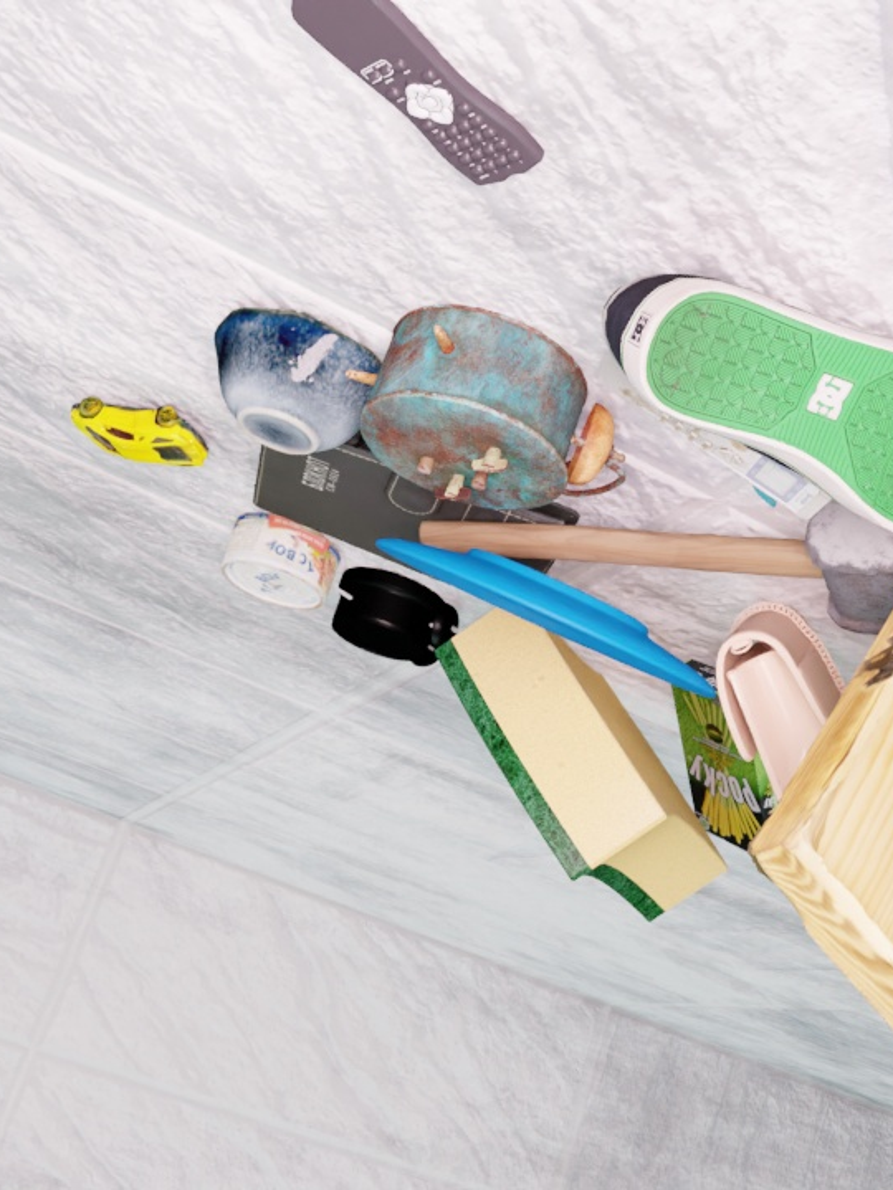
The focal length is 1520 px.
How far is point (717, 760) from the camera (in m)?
1.149
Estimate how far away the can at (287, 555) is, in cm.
116.9
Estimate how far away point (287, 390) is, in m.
0.860
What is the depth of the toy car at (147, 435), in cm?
104.2
